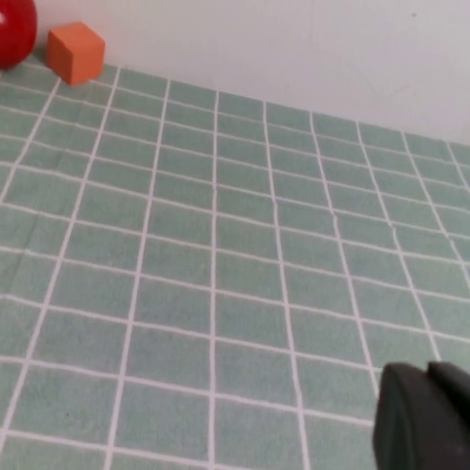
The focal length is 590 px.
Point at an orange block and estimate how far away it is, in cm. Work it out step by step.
Position in the image: (75, 49)
Endpoints: (75, 23), (75, 84)
Span in the image = 84 − 23 = 61 px
Real span ≈ 5.5 cm
Distance from the camera = focal length × real span / span in the image = 590 × 5.5 / 61 = 53.2 cm
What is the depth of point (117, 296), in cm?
35.4
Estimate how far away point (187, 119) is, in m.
0.535
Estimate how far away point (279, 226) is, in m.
0.450
